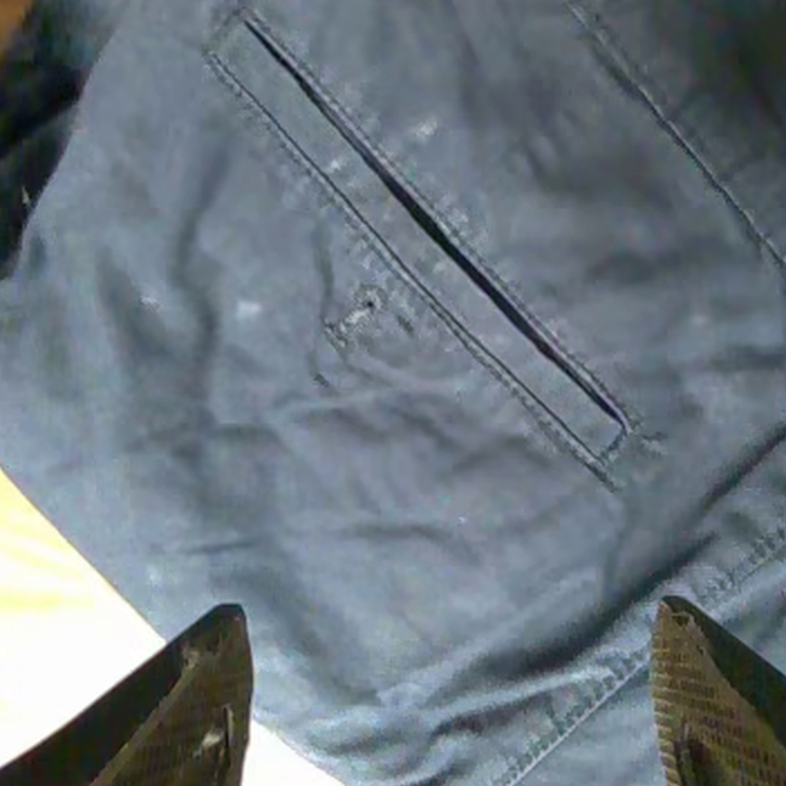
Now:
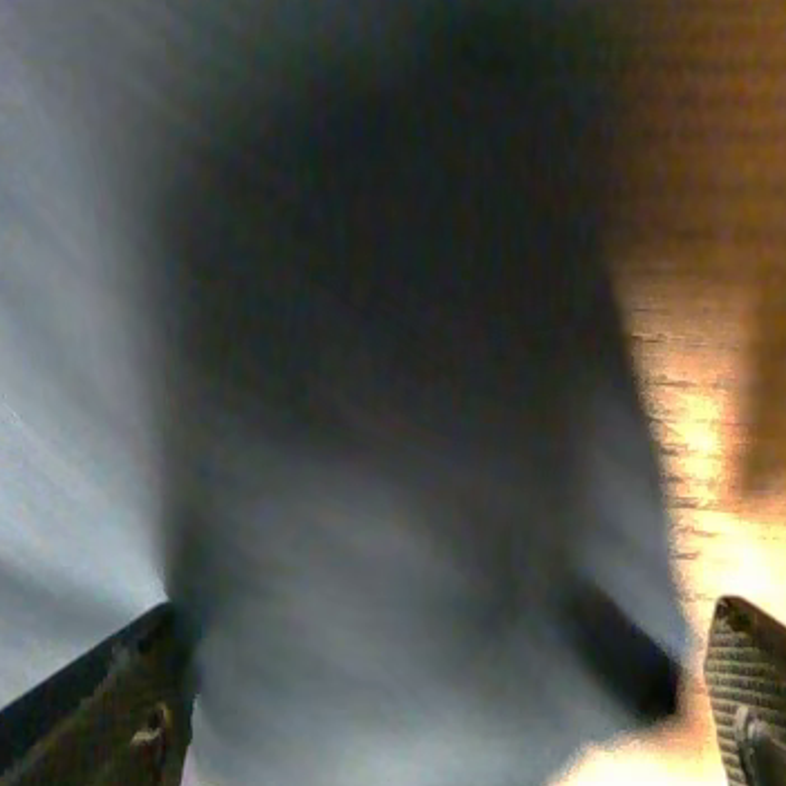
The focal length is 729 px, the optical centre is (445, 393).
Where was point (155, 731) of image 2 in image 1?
on the gripper
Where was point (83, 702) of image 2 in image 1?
on the gripper
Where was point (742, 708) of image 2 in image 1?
on the gripper
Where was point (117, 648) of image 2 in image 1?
on the gripper
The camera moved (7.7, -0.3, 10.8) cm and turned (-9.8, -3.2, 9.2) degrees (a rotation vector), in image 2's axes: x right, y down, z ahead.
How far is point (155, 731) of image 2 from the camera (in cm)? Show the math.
Match in image 1: it moves with the camera, so can't triangulate
Depth by eye ≈ 8.3 cm
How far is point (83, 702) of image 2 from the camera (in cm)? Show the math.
Match in image 1: it moves with the camera, so can't triangulate
Depth by eye ≈ 6.8 cm
